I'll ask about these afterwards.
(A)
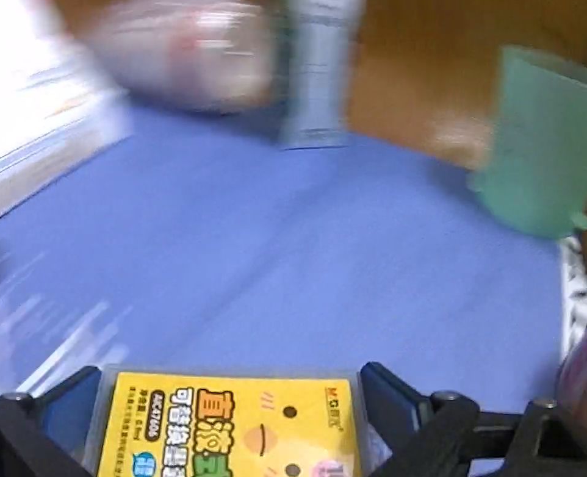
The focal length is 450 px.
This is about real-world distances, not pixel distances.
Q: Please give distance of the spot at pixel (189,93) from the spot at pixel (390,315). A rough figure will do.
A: roughly 8 inches
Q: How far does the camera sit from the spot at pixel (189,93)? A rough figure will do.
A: That's 12 inches.
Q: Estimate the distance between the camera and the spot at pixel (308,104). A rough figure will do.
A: About 11 inches from the camera.
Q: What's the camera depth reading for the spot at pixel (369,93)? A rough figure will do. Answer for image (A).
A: Looks like 14 inches.
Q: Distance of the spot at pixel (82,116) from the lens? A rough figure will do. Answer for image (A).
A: I'd estimate 9 inches.
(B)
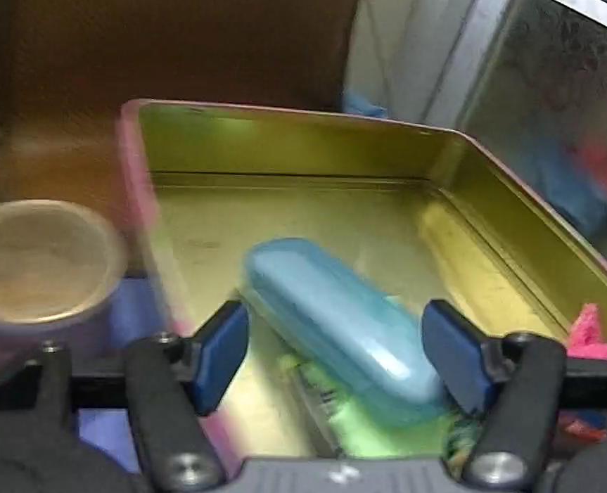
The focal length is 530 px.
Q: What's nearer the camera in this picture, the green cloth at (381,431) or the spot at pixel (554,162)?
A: The green cloth at (381,431) is closest.
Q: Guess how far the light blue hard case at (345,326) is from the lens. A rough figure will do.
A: 9 inches.
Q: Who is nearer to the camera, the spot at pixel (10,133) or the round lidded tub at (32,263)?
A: The nearer one is the round lidded tub at (32,263).
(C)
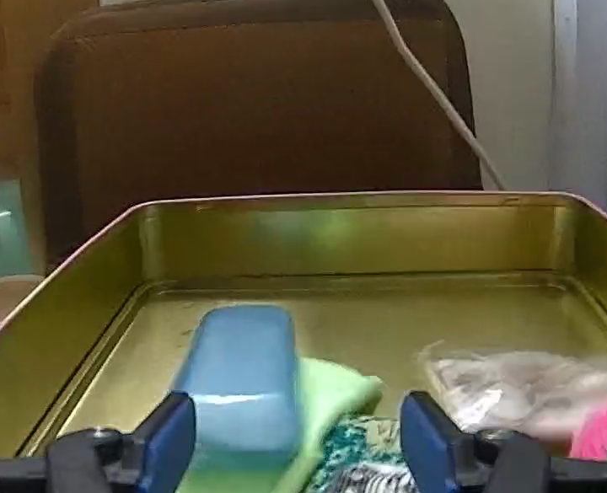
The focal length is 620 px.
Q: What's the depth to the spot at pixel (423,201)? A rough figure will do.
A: The camera is 16 inches from the spot at pixel (423,201).
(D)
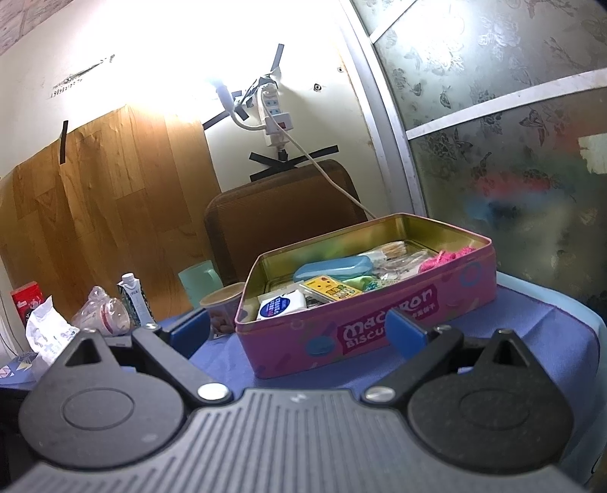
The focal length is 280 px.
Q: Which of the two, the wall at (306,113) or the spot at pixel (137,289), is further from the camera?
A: That's the wall at (306,113).
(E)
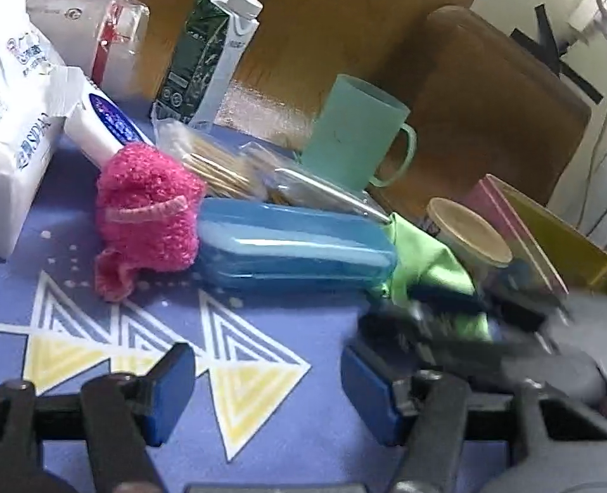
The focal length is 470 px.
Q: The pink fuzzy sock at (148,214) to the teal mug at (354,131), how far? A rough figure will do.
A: My estimate is 11 inches.
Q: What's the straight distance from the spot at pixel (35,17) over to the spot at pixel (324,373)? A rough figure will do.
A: Approximately 13 inches.
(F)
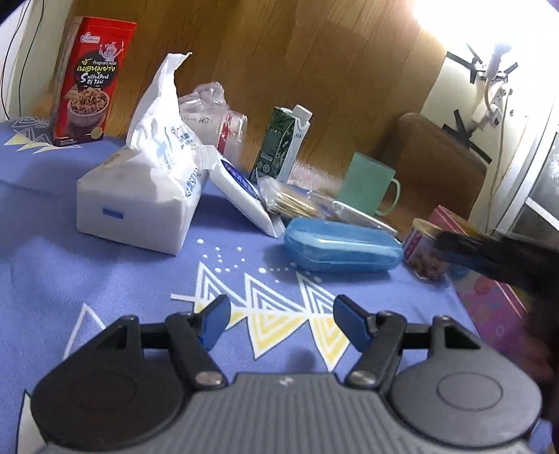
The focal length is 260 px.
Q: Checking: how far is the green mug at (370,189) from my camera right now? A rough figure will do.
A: It's 16 inches away.
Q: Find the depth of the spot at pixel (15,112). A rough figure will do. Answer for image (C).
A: It's 19 inches away.
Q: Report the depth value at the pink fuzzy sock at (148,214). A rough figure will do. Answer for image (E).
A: About 7 inches.
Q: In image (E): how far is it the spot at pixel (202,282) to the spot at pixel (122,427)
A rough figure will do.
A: I'd say 6 inches.
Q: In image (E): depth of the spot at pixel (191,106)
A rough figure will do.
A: Roughly 14 inches from the viewpoint.
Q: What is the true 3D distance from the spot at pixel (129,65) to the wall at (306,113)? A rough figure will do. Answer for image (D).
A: That's roughly 20 inches.
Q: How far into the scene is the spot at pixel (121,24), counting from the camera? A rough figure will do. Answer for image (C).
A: About 18 inches from the camera.
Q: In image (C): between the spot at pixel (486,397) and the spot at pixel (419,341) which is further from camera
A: I'd go with the spot at pixel (419,341).
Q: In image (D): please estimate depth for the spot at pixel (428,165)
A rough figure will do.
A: Somewhere near 23 inches.
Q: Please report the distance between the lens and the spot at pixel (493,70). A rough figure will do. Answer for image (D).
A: I'd say 12 inches.
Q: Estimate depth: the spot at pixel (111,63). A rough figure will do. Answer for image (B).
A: It's about 14 inches away.
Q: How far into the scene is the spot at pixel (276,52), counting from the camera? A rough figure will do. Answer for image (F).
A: About 14 inches.
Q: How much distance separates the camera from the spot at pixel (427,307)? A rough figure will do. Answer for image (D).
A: Depth: 10 inches.
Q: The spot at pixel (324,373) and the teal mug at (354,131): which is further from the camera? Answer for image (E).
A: the teal mug at (354,131)
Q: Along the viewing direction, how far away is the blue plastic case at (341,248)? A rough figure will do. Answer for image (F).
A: The blue plastic case at (341,248) sits about 8 inches away.
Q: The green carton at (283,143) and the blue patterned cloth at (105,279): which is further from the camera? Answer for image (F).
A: Probably the green carton.
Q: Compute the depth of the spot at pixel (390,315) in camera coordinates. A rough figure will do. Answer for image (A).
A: 7 inches.
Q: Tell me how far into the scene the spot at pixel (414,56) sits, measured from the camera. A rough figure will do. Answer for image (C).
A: About 19 inches.
